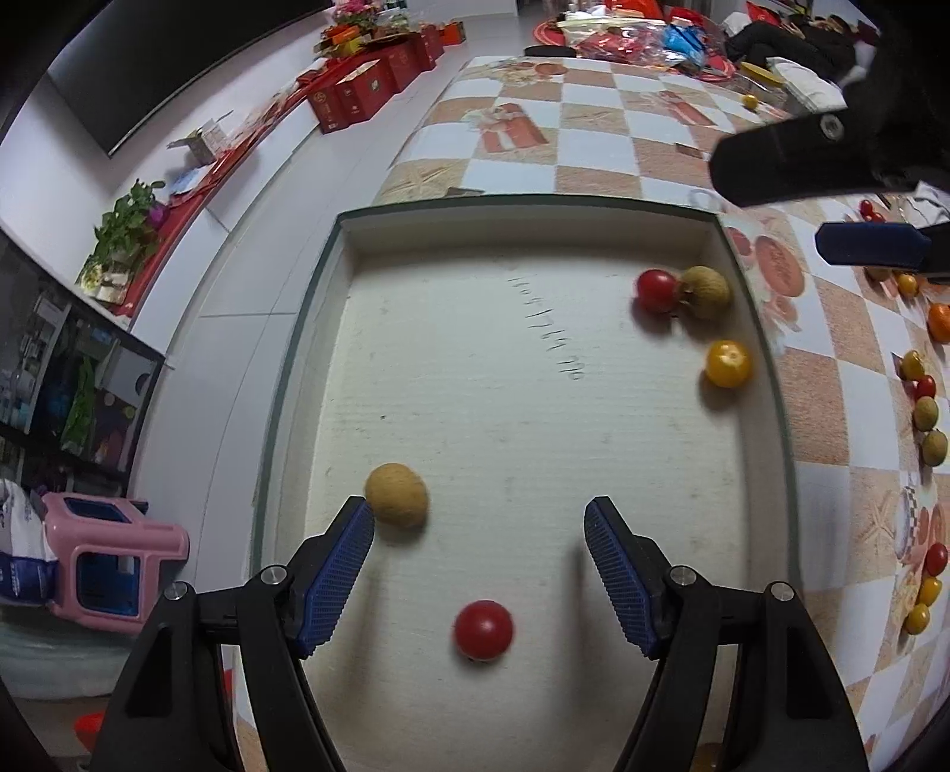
1. The yellow tomato seen at 728,364 is the destination. Which way should the tan round fruit seen at 396,496 be pushed: left or right? Format: JSON
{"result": "right"}
2. With the shallow cream tray seen at 333,278 as the reference, is the yellow tomato seen at 728,364 to its left or right in the image? Format: JSON
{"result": "right"}
3. With the camera as the reference point, is the shallow cream tray seen at 333,278 closer or farther than the red tomato seen at 483,629? Format: JSON
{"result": "farther"}
4. For the red tomato seen at 483,629, the stationary target, which direction must the yellow tomato seen at 728,364 be moved horizontally in the image? Format: JSON
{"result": "left"}
5. Tell me whether the red tomato seen at 483,629 needs to go down or up in the image to reach the yellow tomato seen at 728,364. Format: JSON
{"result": "up"}
6. What vertical direction in the picture is the shallow cream tray seen at 333,278 from the tan round fruit seen at 396,496, up or down? Format: JSON
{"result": "up"}
7. Is the tan round fruit seen at 396,496 too wide for gripper fingers that max out at 0.06 metres? Format: JSON
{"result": false}
